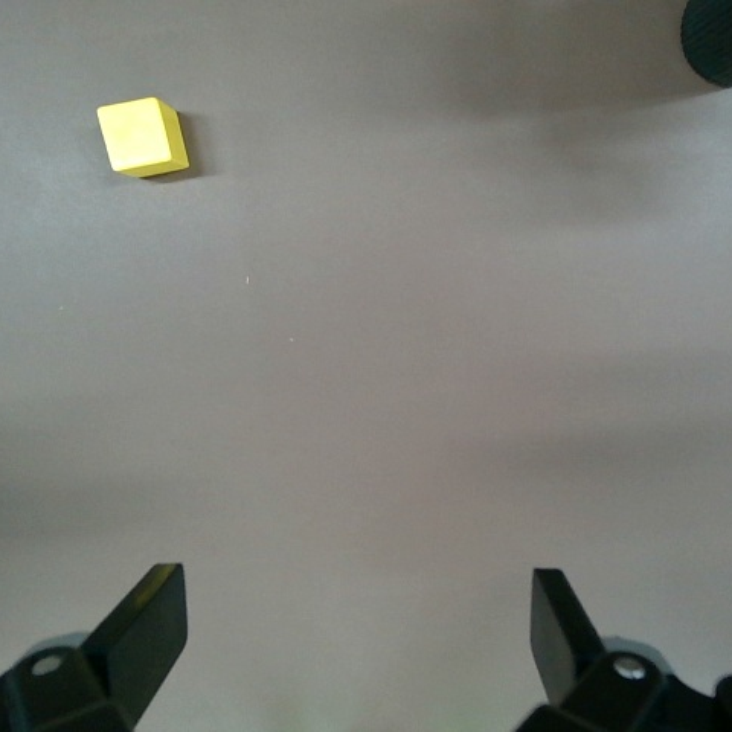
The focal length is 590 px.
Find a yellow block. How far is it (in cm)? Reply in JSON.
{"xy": [141, 128], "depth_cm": 46.1}
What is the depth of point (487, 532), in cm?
60.6
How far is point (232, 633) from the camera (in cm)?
61.5
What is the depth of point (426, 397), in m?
0.57
